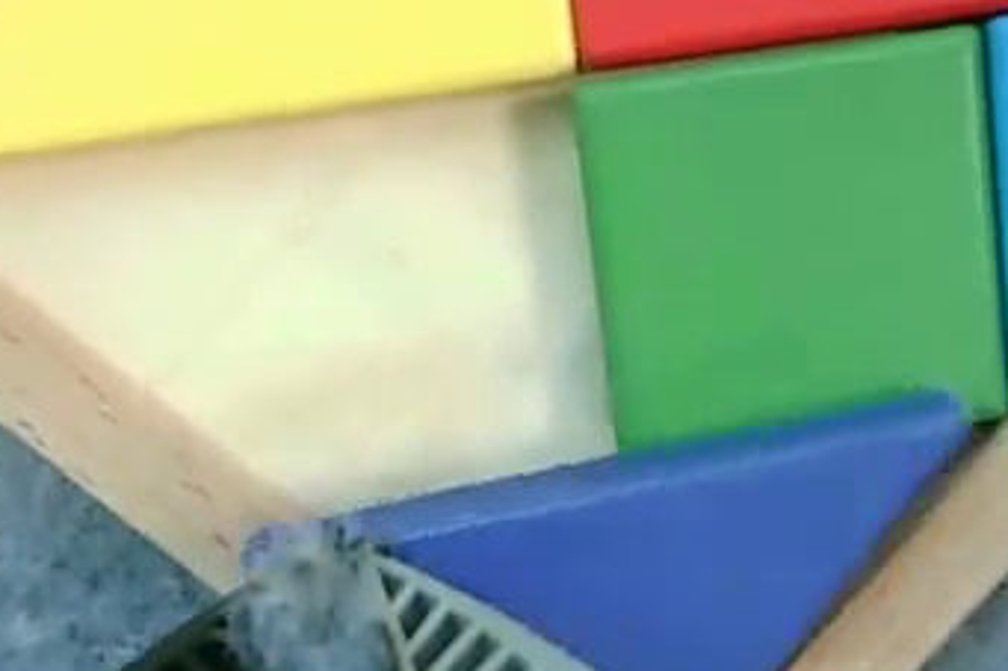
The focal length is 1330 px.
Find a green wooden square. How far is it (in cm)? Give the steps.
Location: (793, 199)
Opposite edges: (596, 253), (991, 220)
Size in the image = sqrt((991 - 596)^2 + (253 - 220)^2) = 396 px
Physical size: about 3.5 cm
Depth = focal length * physical size / size in the image = 1330 * 3.5 / 396 = 11.8 cm
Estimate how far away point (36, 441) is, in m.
0.14
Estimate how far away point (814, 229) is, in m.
0.12
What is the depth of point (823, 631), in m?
0.13
